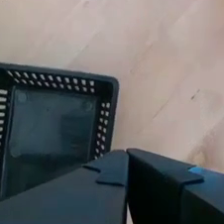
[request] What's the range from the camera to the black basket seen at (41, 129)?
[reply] I'd estimate 30.4 centimeters.
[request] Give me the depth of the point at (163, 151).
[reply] Somewhere near 31.5 centimeters.
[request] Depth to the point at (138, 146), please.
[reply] Close to 31.4 centimeters.
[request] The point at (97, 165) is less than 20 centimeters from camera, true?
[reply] yes
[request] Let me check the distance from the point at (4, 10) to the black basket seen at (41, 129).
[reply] approx 11.9 centimeters
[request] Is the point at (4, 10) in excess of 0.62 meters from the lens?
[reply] no
